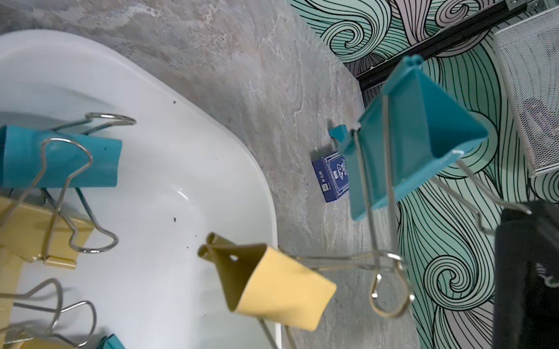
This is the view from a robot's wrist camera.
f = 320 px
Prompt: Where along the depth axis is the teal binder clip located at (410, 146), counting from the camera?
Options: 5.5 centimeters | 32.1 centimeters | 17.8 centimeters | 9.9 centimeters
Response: 9.9 centimeters

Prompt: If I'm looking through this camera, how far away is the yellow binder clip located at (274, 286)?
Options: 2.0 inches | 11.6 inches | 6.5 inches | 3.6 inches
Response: 3.6 inches

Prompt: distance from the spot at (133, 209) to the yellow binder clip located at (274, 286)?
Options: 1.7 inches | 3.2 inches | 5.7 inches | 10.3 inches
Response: 5.7 inches

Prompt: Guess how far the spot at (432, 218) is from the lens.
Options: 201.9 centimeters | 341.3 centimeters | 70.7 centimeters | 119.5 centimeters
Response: 70.7 centimeters

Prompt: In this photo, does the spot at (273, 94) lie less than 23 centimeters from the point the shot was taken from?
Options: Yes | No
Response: No

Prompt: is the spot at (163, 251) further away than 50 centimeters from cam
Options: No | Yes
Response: No

